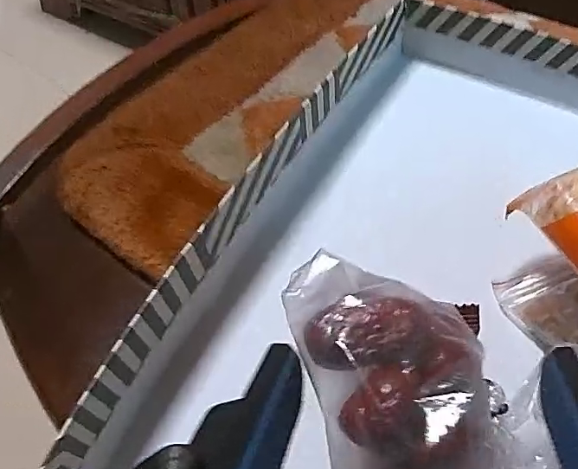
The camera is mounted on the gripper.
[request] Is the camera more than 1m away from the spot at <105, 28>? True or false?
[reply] true
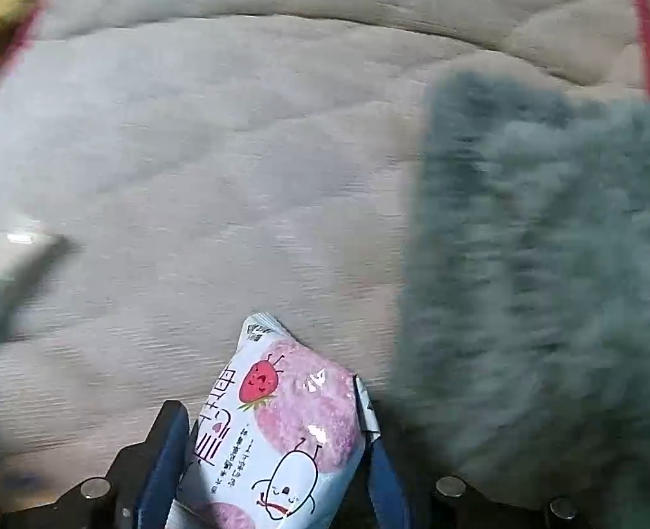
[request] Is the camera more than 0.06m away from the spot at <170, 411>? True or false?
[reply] true
